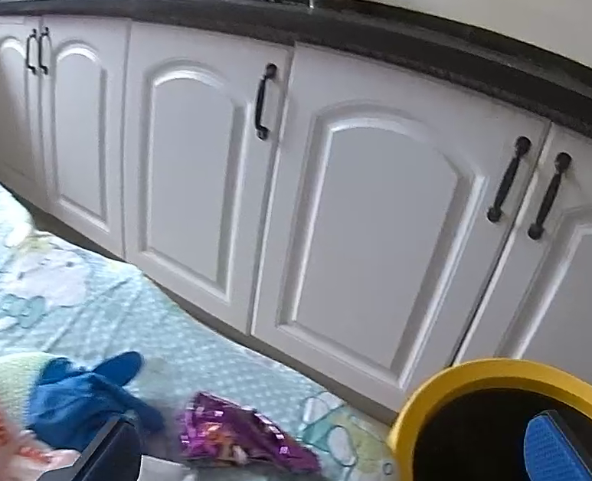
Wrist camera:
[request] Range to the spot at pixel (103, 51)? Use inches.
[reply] 36.5 in
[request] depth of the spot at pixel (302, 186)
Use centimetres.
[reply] 77.9 cm
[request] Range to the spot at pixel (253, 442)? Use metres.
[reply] 0.205 m
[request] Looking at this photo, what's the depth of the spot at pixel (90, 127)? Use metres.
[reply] 1.043 m
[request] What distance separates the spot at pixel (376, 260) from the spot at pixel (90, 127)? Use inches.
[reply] 29.7 in
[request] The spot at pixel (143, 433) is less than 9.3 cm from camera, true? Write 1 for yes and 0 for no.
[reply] 0
